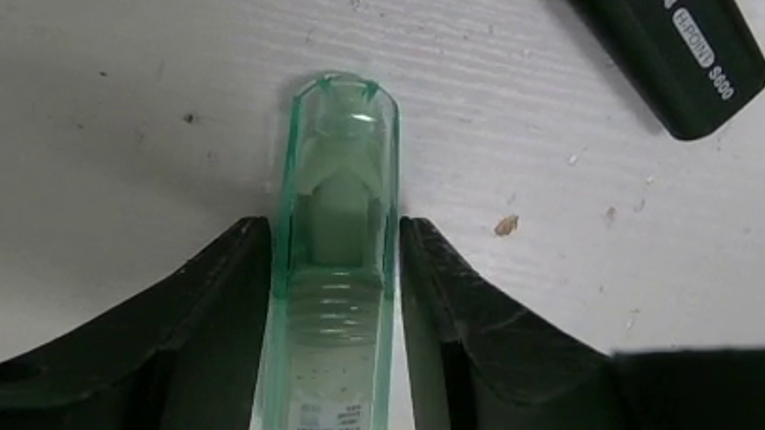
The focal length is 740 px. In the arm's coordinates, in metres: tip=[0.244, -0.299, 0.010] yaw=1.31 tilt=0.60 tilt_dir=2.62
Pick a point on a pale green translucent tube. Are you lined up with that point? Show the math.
Pale green translucent tube: pixel (326, 366)
Where the gripper would land if lowered vertically: (326, 231)
Gap right in the image ≈ -0.002 m
Gap up in the image ≈ -0.025 m
Image right, in the arm's axes = (cos(yaw), sin(yaw)) = (cos(1.31), sin(1.31)) = (0.258, 0.966)
Image up, in the arm's axes = (-sin(yaw), cos(yaw)) = (-0.966, 0.258)
Move = gap right · image right + gap up · image up = -0.002 · (0.258, 0.966) + (-0.025) · (-0.966, 0.258) = (0.024, -0.008) m
Target = tip + move = (0.244, -0.299) + (0.024, -0.008) = (0.268, -0.307) m
Length of the move = √(0.024² + (-0.008)²) = 0.025 m
Lined up (within 0.02 m)? 0.025 ≥ 0.02, so no
